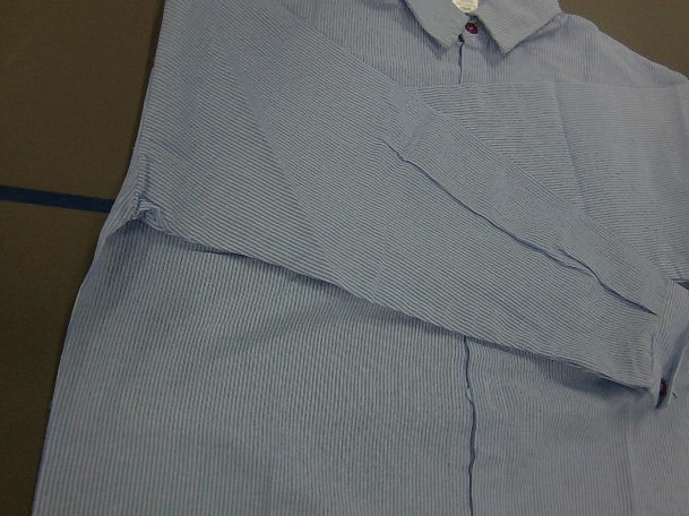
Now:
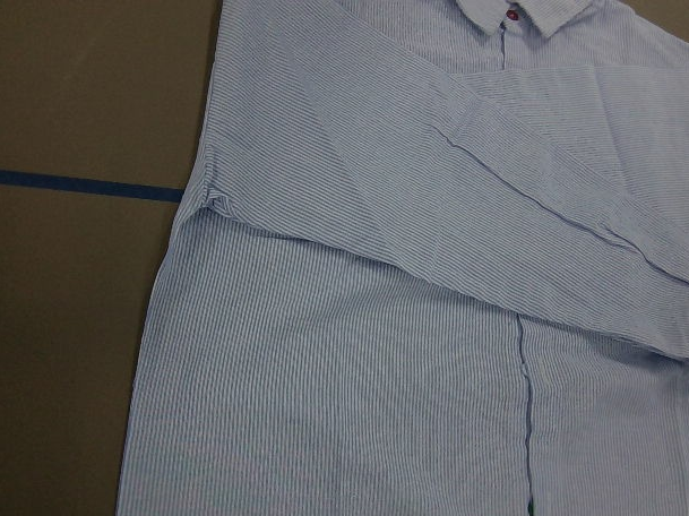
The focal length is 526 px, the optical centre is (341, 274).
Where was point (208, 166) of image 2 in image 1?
[140, 177]
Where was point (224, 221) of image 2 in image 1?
[157, 234]
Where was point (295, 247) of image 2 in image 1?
[232, 263]
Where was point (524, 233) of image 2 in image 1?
[474, 252]
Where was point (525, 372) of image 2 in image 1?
[470, 397]
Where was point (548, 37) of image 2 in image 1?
[507, 52]
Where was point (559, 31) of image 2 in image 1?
[519, 45]
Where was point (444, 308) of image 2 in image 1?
[387, 329]
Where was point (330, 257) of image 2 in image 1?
[269, 274]
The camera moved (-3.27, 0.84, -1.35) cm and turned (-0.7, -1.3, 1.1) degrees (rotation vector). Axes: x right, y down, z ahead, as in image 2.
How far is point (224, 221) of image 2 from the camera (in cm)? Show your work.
Match in image 1: (157, 234)
Lens distortion: small
Corrected for the turn = (157, 234) rotated by (0.7, 1.3, -1.1) degrees = (169, 231)
Shift in x = 169 - 224 = -55 px
Pixels from centre = 169 - 341 = -172 px
Depth = (focal length * move right - pixels from centre * move ahead) / shift = (526 * (-3.27) - (-172) * (-1.35)) / (-55) = (-1720.02 - 232.2) / (-55) = -1952.22 / (-55) = 35.5 cm
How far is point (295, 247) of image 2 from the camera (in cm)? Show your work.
Match in image 1: (232, 263)
Lens distortion: small
Corrected for the turn = (232, 263) rotated by (0.7, 1.3, -1.1) degrees = (244, 259)
Shift in x = 244 - 295 = -51 px
Pixels from centre = 244 - 341 = -97 px
Depth = (focal length * move right - pixels from centre * move ahead) / shift = (526 * (-3.27) - (-97) * (-1.35)) / (-51) = (-1720.02 - 130.95) / (-51) = -1850.97 / (-51) = 36.3 cm
